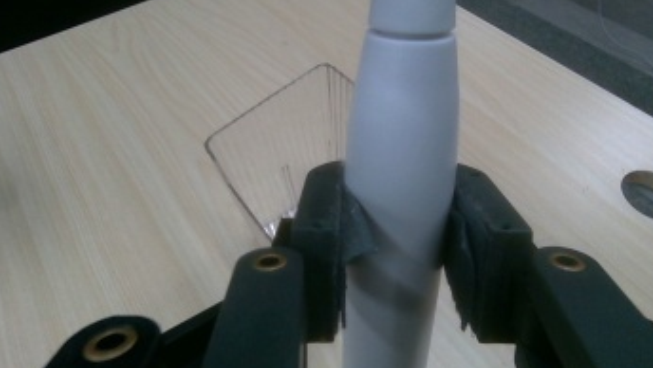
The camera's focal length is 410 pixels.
- Which one is farther, camera-wise: the white handle near (401, 158) or the point at (502, 52)? Answer in a sentence.
- The point at (502, 52), it's more distant.
- How far away does the point at (316, 264) sit from the point where this was shot? Answer in a sentence.
- That's 75 millimetres.
- Is the point at (27, 281) nearer to the camera than the point at (243, 44), or the other way round? Tell me briefly.
- Going with the point at (27, 281).
- The point at (86, 202) — depth? Tell me briefly.
- Somewhere near 349 millimetres.
- Distance, the white handle near (401, 158) to the point at (27, 281)? Answer in a sentence.
- My estimate is 333 millimetres.
- Are the camera and the point at (450, 133) more than 200 millimetres apart? Answer yes or no.
- No
